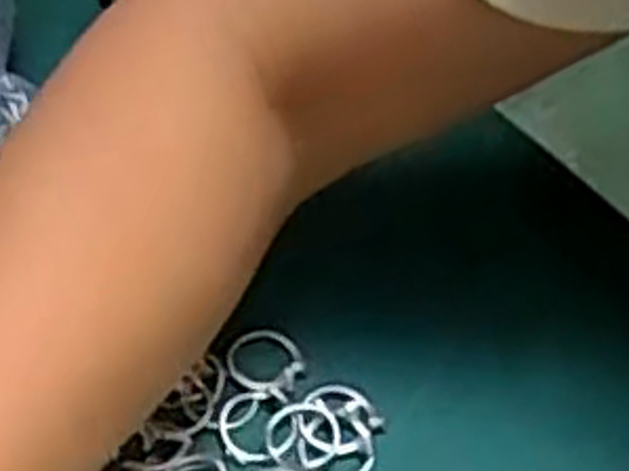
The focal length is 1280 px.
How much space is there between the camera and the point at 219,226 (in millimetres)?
305

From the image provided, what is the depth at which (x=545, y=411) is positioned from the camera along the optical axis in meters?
0.358

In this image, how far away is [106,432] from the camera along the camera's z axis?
0.284 metres

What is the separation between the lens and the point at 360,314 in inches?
14.69

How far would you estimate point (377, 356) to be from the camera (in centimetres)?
36.7

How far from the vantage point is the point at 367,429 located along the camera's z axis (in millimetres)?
353

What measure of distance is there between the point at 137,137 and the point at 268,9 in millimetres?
42

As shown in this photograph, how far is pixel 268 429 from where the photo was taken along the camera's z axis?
35.5 centimetres

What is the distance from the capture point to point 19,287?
10.20 inches

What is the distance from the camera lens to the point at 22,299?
0.258 m

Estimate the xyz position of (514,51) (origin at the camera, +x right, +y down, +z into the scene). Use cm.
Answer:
(4.7, -4.3, 31.5)

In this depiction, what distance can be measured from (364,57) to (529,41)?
0.039 meters

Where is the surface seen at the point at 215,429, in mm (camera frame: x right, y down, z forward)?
(-28, 55, 356)

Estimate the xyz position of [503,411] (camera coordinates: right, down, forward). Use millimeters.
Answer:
(52, 49, 359)
